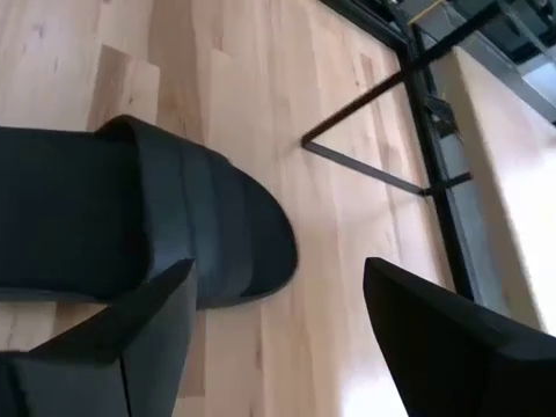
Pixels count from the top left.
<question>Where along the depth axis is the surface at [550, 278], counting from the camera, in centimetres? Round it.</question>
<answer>21 cm</answer>
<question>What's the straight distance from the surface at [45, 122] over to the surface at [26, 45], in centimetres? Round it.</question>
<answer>5 cm</answer>
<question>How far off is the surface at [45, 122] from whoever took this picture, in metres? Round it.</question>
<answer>0.21 m</answer>
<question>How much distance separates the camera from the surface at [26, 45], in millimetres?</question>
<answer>218 mm</answer>
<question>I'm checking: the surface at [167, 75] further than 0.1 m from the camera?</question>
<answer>yes</answer>
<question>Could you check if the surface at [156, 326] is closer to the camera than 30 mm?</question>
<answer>no</answer>
